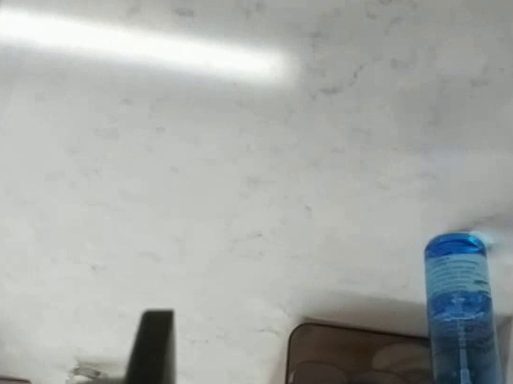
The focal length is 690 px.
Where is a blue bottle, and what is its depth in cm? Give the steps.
Position in the image: (465, 357)
Opposite edges: (432, 365), (498, 357)
Size in pixels = sqrt((498 - 432)**2 + (365 - 357)**2) = 66 px
Actual size ~ 3.1 cm
Depth = focal length * actual size / size in pixels = 690 * 3.1 / 66 = 32.4 cm
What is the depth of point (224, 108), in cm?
29.8
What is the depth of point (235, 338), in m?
0.47
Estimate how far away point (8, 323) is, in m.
0.49
